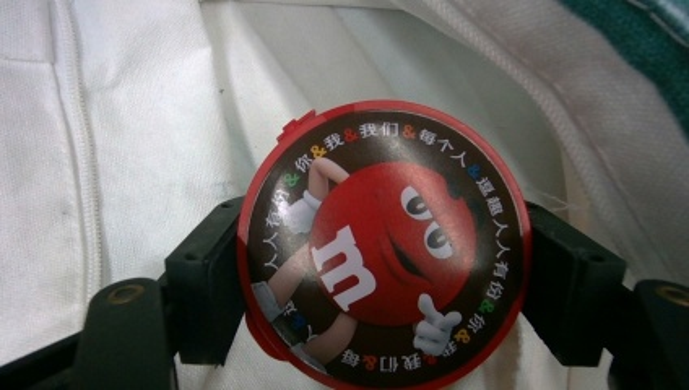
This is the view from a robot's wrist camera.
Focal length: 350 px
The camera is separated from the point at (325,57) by 15.8cm.
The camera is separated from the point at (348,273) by 6.3cm.
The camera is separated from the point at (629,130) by 6.5cm.
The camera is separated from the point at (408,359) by 6.3cm.
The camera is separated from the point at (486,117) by 15.5cm.
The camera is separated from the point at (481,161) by 6.6cm.
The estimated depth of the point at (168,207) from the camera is 12.7cm.
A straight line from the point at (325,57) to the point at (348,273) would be 12.1cm long.
